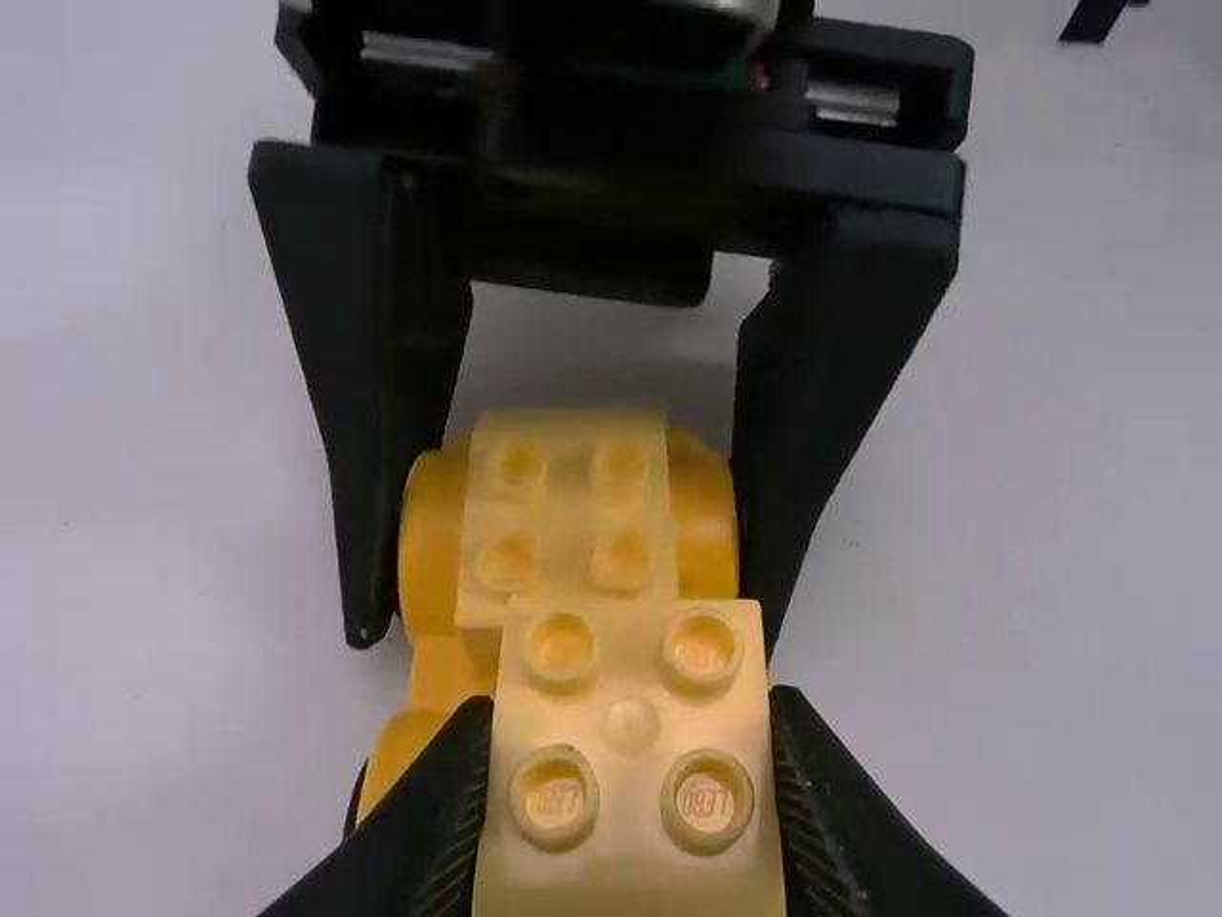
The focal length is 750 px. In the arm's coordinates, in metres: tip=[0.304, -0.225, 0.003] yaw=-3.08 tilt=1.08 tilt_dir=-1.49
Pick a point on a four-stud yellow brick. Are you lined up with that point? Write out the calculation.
Four-stud yellow brick: at (631, 767)
Going straight down, the gripper lands at: (631, 736)
Error right in the image ≈ 0.001 m
Error up in the image ≈ -0.007 m
Image right, in the arm's axes = (cos(yaw), sin(yaw)) = (cos(-3.08), sin(-3.08)) = (-0.998, -0.062)
Image up, in the arm's axes = (-sin(yaw), cos(yaw)) = (0.062, -0.998)
Move = error right × image right + error up × image up = 0.001 × (-0.998, -0.062) + (-0.007) × (0.062, -0.998) = (-0.001, 0.007) m
Target = tip + move = (0.304, -0.225) + (-0.001, 0.007) = (0.303, -0.218) m
Length of the move = √((-0.001)² + 0.007²) = 0.007 m
Lined up (within 0.02 m)? 0.007 < 0.02, so yes
